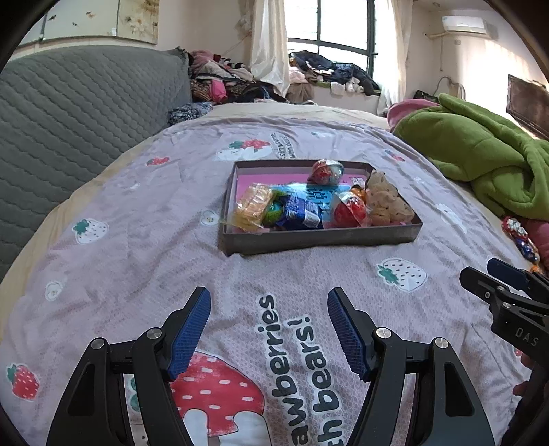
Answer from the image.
**After spinning the image a half circle, would the grey quilted headboard at (124, 85) lie left or right of centre? Answer in JSON.**
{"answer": "right"}

**If each half of the frame held a separate inventory, which half's inventory, left or right, would contain the grey quilted headboard at (124, 85)? Answer in JSON.**
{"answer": "left"}

